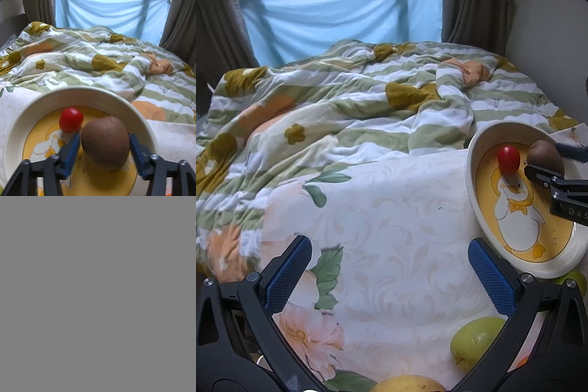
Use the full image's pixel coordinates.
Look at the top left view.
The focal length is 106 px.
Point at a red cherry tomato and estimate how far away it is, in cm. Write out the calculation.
Location: (71, 119)
Edge pixels: (66, 133), (75, 107)
Span in pixels = √((75 − 66)² + (133 − 107)²) = 28 px
Real span ≈ 3.5 cm
Distance from the camera = focal length × real span ÷ span in pixels = 106 × 3.5 ÷ 28 = 13.2 cm
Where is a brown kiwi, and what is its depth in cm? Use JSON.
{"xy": [106, 143], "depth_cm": 9.6}
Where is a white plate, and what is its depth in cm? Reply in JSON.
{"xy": [17, 122], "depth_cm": 11.2}
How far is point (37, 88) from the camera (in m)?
0.43
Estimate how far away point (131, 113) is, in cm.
13.6
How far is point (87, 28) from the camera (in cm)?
81.7
